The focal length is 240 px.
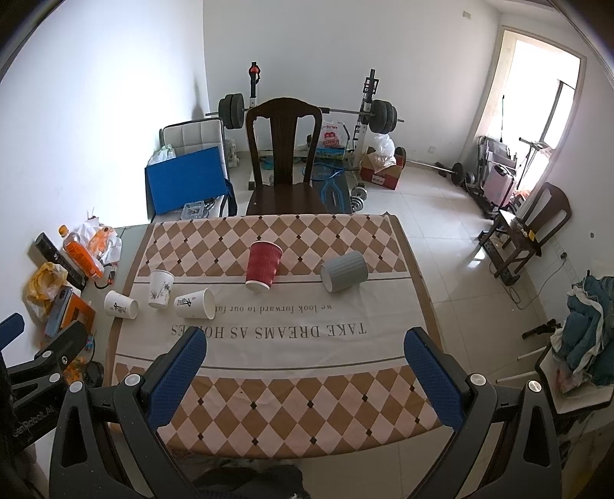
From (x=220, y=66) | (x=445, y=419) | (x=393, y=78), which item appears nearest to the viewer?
(x=445, y=419)

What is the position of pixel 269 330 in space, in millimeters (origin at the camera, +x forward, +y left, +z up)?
(539, 83, -164)

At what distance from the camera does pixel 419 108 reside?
191.1 cm

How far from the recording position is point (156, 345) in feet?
1.580

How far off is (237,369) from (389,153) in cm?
209.8

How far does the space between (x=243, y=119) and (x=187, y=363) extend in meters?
2.137

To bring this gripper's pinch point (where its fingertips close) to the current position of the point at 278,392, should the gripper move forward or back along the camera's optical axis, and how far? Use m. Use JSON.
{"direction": "forward", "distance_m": 0.322}

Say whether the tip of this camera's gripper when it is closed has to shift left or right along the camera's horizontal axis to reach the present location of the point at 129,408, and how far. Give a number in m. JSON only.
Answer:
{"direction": "left", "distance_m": 0.057}

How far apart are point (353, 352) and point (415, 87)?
8.257 feet

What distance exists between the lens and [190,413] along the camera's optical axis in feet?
1.301

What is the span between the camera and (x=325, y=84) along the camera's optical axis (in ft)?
5.755

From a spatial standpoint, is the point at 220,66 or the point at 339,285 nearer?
the point at 339,285

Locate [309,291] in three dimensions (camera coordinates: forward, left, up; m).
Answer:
(0.609, -0.013, -0.080)

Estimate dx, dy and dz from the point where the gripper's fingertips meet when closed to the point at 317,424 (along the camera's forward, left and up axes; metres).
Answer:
(0.282, -0.024, -0.307)

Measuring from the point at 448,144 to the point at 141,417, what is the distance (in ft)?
10.536

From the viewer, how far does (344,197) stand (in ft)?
5.930

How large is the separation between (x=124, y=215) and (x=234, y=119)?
123.3 cm

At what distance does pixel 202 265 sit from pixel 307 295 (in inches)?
12.28

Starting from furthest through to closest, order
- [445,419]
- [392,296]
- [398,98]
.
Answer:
[398,98], [392,296], [445,419]

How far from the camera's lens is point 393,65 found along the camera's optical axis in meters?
1.557

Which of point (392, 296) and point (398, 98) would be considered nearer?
point (392, 296)

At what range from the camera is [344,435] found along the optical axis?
0.396 metres

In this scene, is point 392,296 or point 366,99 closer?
point 392,296

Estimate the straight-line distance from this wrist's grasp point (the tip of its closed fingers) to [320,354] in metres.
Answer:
0.422

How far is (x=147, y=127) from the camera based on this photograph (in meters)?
0.942

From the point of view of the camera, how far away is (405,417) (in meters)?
0.414

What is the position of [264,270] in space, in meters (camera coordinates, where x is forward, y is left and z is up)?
(0.565, 0.097, -0.024)
